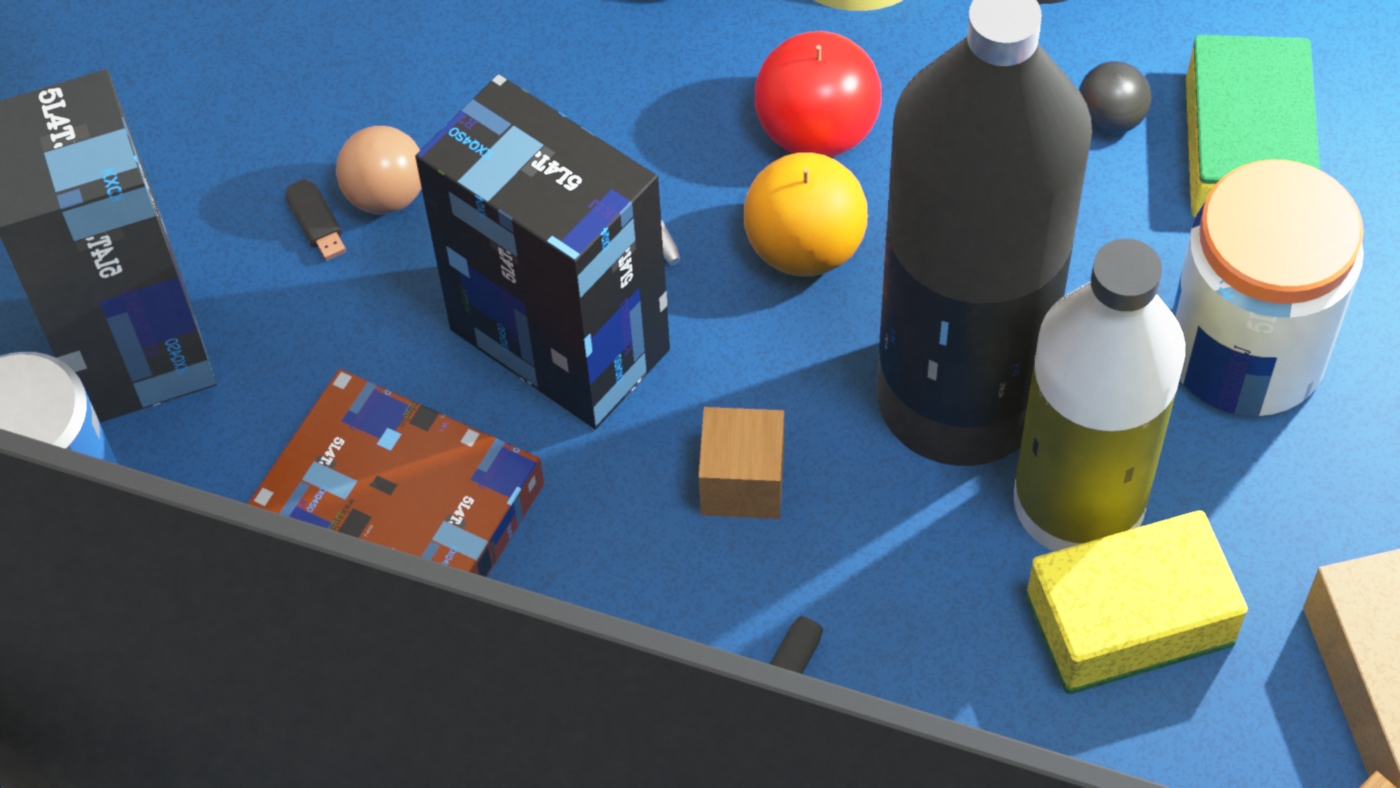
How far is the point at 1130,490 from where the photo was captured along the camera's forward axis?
4.154 feet

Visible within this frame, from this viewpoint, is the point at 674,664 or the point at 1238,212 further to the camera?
the point at 1238,212

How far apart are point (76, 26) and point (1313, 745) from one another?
0.79m

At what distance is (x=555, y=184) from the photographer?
1.25 m

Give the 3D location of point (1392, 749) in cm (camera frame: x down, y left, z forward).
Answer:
(16.4, -31.9, 121.4)

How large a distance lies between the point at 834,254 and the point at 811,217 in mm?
25

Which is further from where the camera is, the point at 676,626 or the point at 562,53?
the point at 562,53

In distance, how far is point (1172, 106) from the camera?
4.785 feet

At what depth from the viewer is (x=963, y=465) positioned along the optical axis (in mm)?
1346

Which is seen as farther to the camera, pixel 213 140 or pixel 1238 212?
pixel 213 140

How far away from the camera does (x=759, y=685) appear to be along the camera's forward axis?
788 mm

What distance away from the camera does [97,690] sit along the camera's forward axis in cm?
100.6

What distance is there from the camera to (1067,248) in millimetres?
1213

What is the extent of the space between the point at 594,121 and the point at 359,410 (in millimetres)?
233

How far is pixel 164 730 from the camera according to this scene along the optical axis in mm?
1019

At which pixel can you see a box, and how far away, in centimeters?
(547, 249), 123.7 centimeters

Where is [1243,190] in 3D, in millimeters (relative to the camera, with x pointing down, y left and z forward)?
(-99, -265, 1283)

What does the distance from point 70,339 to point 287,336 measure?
0.433 ft
